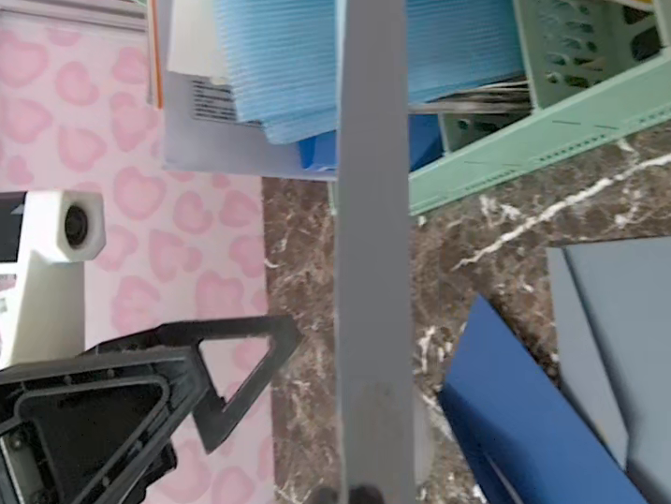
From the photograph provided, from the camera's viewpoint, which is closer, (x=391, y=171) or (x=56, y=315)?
(x=391, y=171)

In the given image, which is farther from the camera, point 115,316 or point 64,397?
point 115,316

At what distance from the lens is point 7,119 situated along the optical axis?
79.0 centimetres

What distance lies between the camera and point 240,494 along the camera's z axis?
93.0 centimetres

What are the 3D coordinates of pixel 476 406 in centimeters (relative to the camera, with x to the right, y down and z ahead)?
(11.6, 11.4, 53.6)

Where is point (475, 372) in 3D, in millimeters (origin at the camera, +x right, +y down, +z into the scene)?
(116, 89, 534)

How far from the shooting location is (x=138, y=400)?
23.1 centimetres

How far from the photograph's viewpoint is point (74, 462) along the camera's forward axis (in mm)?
223

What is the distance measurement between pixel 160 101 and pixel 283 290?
0.476 m

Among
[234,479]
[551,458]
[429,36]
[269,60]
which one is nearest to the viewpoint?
[269,60]

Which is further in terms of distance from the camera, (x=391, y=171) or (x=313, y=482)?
(x=313, y=482)

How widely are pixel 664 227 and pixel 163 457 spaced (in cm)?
30.9

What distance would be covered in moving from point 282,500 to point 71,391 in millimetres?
704

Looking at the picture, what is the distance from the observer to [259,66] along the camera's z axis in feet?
1.043

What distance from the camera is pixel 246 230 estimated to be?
949mm

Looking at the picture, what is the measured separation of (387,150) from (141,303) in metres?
0.836

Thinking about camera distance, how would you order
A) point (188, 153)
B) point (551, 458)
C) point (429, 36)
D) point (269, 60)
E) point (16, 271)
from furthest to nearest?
1. point (551, 458)
2. point (188, 153)
3. point (429, 36)
4. point (269, 60)
5. point (16, 271)

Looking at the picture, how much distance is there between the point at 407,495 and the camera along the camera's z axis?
0.086m

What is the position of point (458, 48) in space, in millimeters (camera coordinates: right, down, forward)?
(73, -114, 362)

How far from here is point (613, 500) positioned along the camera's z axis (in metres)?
0.423

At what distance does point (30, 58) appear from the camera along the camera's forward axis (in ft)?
2.630

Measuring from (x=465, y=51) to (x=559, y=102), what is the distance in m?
0.061

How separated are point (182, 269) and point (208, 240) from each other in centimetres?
5.4
